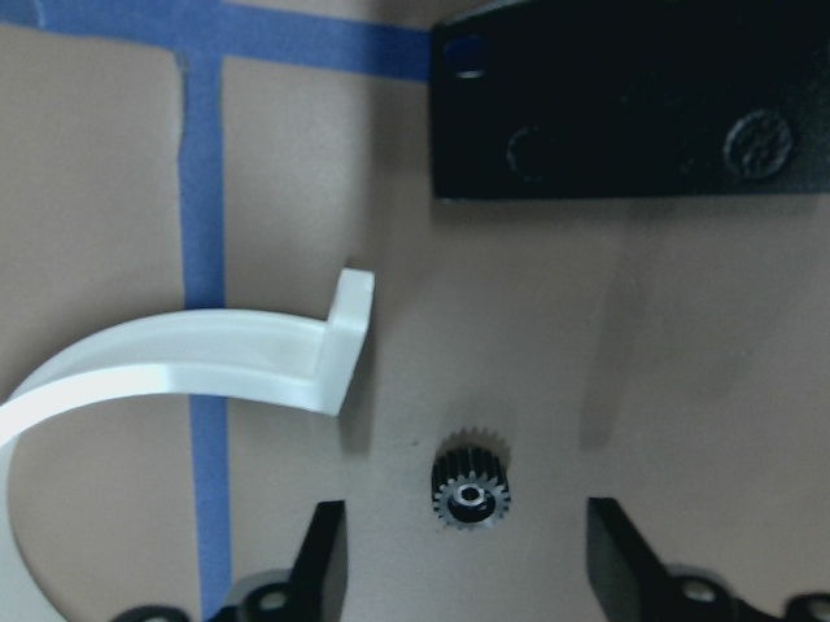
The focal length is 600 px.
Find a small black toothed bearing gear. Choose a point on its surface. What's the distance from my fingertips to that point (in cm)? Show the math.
Where the fingertips would meet: at (465, 528), depth ≈ 16.0 cm
Small black toothed bearing gear: at (471, 493), depth ≈ 16.5 cm
Ahead = object depth − fingertip depth = 16.5 − 16.0 = 0.5 cm
Right of the fingertips ≈ 0.2 cm
Down from the fingertips ≈ -0.8 cm
Distance = √(ahead² + right² + down²) = √(0.5² + 0.2² + (-0.8)²) = 1.0 cm
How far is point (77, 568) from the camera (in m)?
0.186
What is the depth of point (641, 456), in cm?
16.9
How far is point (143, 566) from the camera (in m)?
0.185
